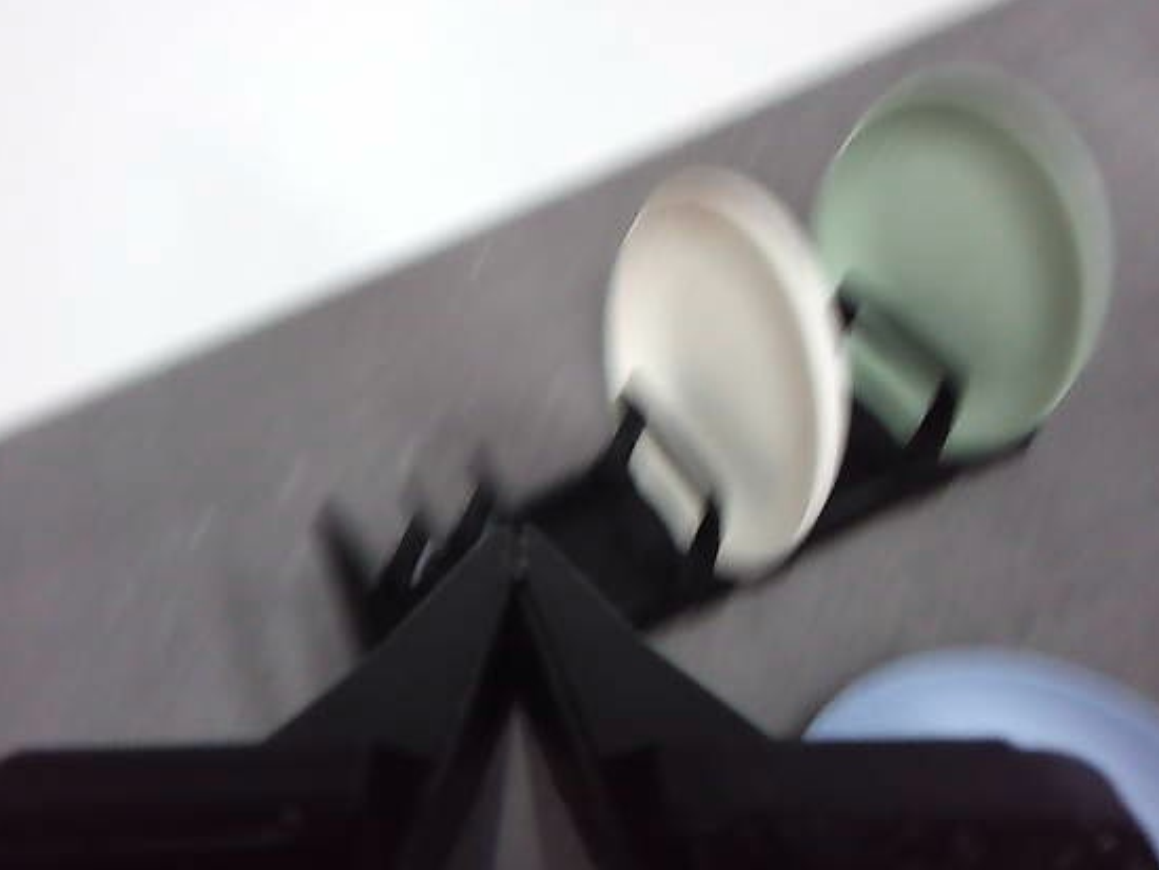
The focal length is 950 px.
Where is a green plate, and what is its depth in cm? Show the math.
Location: (957, 205)
Opposite edges: (885, 97), (1069, 382)
Size in pixels = √((1069 − 885)² + (382 − 97)²) = 339 px
Actual size ≈ 18.5 cm
Depth = focal length × actual size / size in pixels = 950 × 18.5 / 339 = 51.8 cm
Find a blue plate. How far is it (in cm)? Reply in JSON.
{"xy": [1025, 700], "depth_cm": 45.5}
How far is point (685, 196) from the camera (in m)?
0.503
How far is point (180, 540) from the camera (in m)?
0.652
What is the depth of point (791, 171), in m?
0.814
